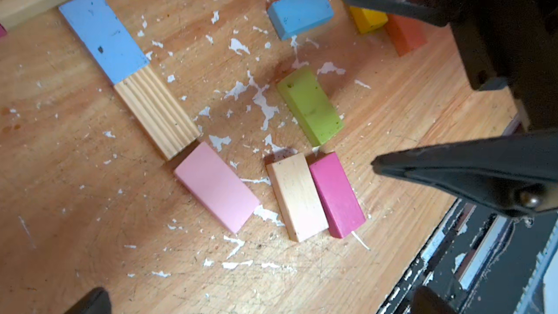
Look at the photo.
Along its longest axis, how long is the magenta block at (344, 213)? Tell me briefly. 5.9cm, roughly.
Hey, which is nearer the camera, the magenta block at (344, 213) or the blue block at (90, 16)? Answer in a sentence. The blue block is closer to the camera.
What gripper opening do I need for the magenta block at (344, 213)? Answer in a sentence. I'd put it at 2.8cm.
